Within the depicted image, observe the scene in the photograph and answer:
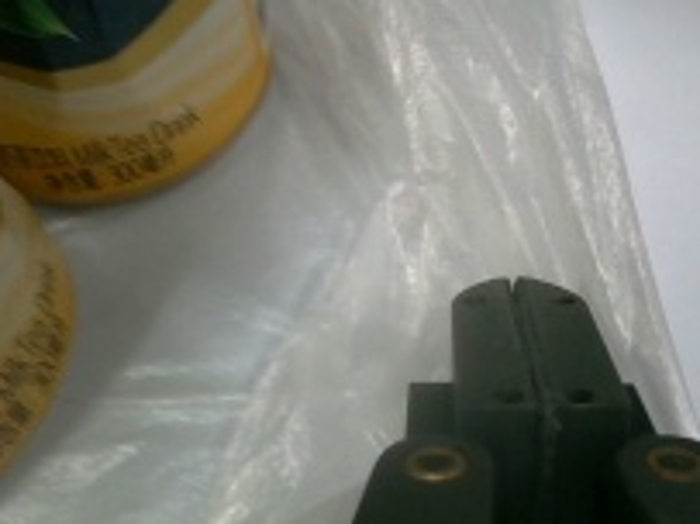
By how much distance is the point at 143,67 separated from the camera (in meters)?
0.116

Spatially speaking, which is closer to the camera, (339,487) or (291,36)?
(339,487)

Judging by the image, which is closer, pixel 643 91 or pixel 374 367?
pixel 374 367

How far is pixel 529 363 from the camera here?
85 mm

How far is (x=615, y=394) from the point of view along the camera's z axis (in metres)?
0.077

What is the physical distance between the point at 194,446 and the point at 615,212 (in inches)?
2.93

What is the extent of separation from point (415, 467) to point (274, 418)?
0.087 ft

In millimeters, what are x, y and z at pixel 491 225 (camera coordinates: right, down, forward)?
(22, -6, 115)

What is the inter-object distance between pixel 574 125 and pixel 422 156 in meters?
0.029

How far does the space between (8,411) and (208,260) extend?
38mm

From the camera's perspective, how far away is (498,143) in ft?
0.415

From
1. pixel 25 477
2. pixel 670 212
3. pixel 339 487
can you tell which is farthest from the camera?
pixel 670 212

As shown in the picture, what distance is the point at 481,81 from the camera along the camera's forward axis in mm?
137

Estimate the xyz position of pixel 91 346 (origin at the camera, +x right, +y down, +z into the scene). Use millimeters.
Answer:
(-39, 13, 120)

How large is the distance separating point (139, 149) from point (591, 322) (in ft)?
0.251

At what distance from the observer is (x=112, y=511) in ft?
0.350

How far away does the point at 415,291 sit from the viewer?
106 mm

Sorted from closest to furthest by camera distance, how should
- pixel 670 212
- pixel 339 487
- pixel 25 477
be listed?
pixel 339 487
pixel 25 477
pixel 670 212

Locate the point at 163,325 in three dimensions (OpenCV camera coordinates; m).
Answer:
(-0.029, 0.010, 0.122)

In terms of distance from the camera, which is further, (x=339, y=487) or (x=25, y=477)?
(x=25, y=477)

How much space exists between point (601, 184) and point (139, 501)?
3.38 inches

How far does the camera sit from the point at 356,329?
10.1 cm

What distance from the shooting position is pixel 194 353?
0.120m
